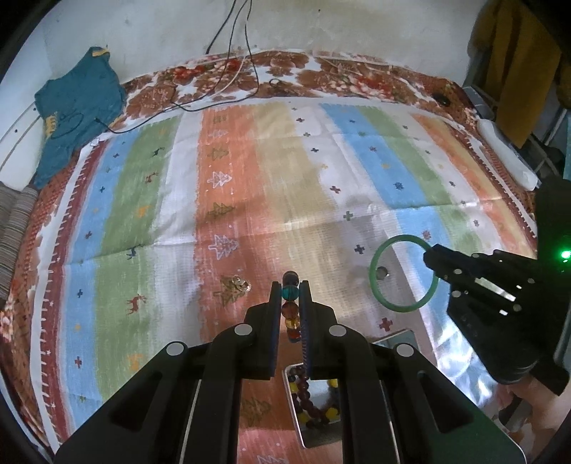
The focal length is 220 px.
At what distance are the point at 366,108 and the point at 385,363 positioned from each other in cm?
68.5

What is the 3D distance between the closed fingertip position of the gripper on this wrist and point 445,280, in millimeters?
129

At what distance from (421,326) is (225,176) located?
39.2cm

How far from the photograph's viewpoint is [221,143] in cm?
40.7

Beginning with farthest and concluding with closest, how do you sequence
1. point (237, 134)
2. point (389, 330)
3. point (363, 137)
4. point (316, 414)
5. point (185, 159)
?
point (363, 137), point (237, 134), point (185, 159), point (389, 330), point (316, 414)

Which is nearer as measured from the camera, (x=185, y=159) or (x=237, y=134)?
(x=185, y=159)

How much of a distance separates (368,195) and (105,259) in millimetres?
461

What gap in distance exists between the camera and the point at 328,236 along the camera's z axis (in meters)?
0.317

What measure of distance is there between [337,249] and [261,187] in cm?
15.9

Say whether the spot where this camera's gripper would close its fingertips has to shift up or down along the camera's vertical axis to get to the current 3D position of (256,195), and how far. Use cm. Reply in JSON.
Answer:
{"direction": "up", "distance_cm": 9.9}

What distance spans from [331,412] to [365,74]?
977mm

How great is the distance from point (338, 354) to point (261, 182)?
32.7 centimetres

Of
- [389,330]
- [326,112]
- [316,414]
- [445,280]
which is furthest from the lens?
[326,112]

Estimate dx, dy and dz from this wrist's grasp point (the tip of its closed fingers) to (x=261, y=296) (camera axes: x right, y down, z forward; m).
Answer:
(-0.034, 0.041, 0.136)

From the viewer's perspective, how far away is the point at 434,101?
26.25 inches

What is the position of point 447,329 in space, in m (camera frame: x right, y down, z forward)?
(0.235, 0.140, 0.242)

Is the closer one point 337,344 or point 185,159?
point 337,344

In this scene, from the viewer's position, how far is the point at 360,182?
0.379m

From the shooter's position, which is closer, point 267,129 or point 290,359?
point 290,359

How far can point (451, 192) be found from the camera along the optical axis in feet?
1.323

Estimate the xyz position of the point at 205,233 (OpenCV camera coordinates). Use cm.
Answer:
(-12.2, -0.3, 30.2)

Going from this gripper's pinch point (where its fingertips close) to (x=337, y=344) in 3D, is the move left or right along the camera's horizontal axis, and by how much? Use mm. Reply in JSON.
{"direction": "right", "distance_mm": 18}

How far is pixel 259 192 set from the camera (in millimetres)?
350

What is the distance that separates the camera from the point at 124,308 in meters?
0.229

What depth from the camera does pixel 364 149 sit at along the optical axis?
43.7 cm

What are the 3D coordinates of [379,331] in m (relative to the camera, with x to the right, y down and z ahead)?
(0.118, 0.126, 0.252)

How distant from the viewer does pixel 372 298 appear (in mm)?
274
